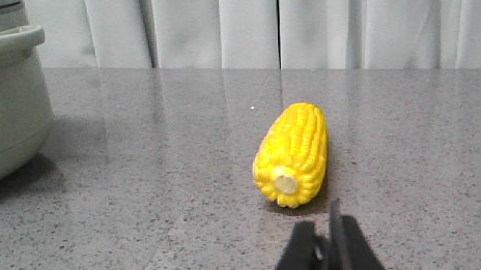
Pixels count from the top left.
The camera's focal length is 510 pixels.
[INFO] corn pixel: (x=291, y=153)
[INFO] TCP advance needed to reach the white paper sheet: White paper sheet not visible.
